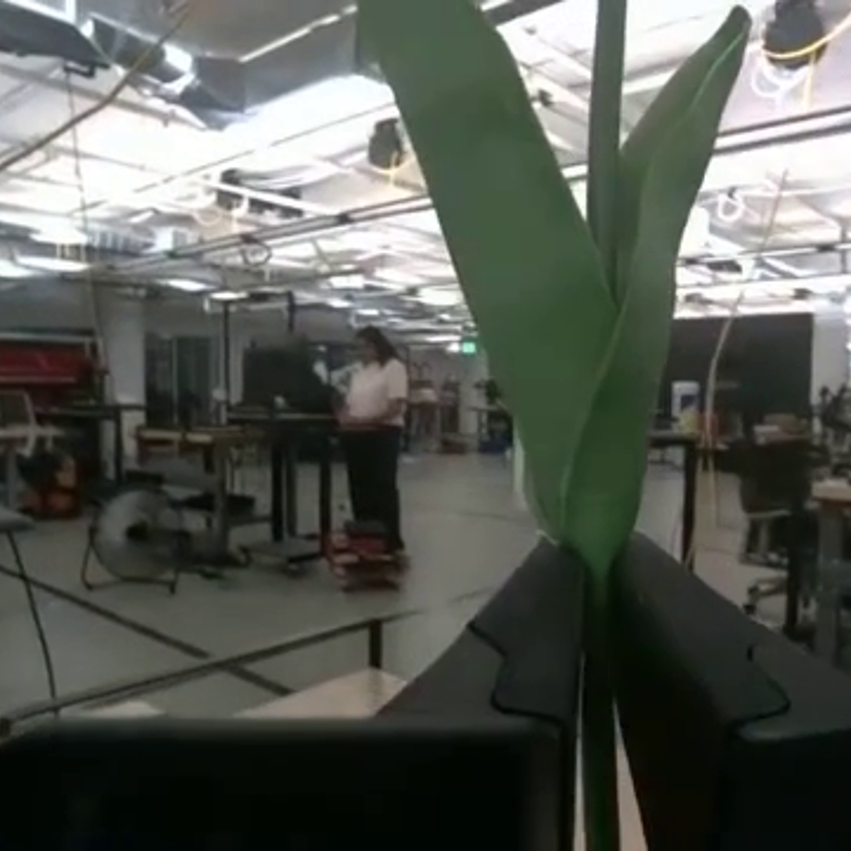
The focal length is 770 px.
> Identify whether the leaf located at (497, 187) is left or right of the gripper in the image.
Left
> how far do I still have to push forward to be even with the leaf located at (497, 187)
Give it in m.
About 0.01 m
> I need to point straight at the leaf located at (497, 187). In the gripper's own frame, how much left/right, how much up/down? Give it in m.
0.01 m to the left, then 0.05 m up
